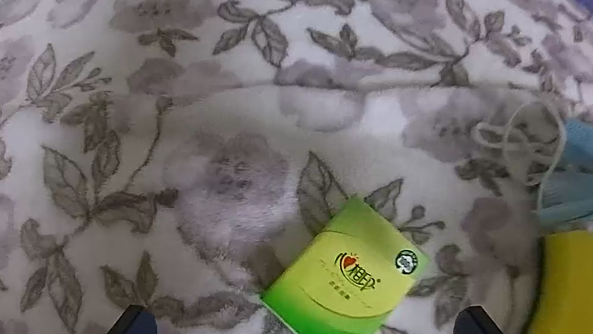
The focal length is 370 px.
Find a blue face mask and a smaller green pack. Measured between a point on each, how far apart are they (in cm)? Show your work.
Blue face mask: at (589, 176), depth ≈ 16.1 cm
Smaller green pack: at (359, 268), depth ≈ 15.2 cm
Difference in the image plane ≈ 14.4 cm
Depth difference = 16.1 − 15.2 = 0.9 cm
Straight-line distance = √(difference in the image plane² + depth difference²) = √(14.4² + 0.9²) = 14.4 cm
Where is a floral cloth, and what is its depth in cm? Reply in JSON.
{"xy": [136, 103], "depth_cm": 17.9}
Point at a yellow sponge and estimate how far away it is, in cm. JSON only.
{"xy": [589, 282], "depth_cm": 14.5}
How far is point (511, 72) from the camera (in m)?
0.217
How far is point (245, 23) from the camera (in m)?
0.210
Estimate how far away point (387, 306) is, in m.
0.150
